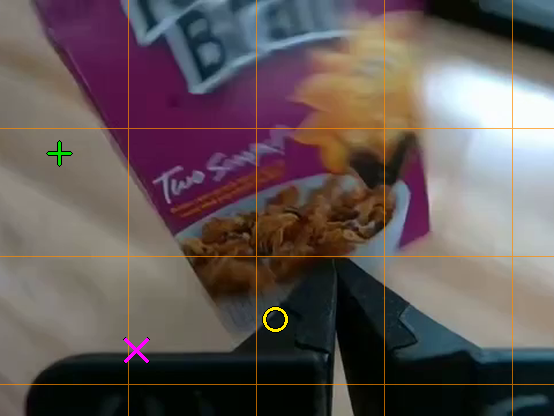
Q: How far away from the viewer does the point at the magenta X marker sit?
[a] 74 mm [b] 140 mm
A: [b] 140 mm
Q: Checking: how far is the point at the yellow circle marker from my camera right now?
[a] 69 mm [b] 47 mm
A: [a] 69 mm
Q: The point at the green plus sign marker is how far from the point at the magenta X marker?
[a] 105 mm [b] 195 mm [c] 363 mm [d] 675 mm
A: [a] 105 mm
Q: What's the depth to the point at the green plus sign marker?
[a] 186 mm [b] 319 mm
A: [a] 186 mm
